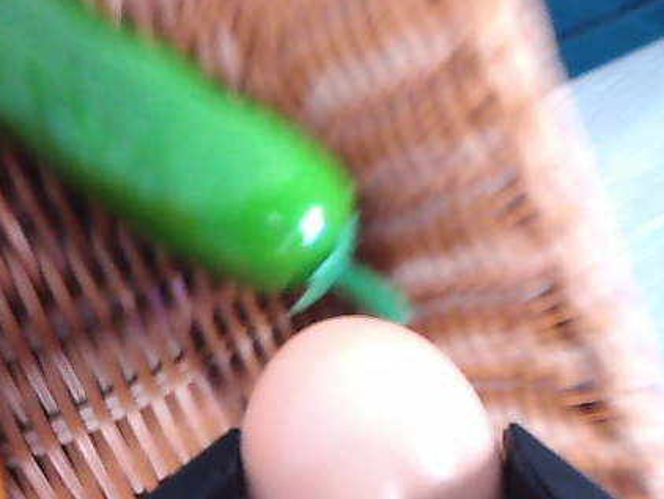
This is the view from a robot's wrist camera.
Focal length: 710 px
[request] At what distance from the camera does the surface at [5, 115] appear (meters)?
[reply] Around 0.130 m
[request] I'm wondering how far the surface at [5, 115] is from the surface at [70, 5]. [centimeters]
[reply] Around 2.2 cm
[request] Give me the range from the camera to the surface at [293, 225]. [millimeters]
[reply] Around 132 mm
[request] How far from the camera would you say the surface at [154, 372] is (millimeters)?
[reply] Around 158 mm
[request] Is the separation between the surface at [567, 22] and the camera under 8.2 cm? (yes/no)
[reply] No
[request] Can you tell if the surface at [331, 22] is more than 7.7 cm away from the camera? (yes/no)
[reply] Yes
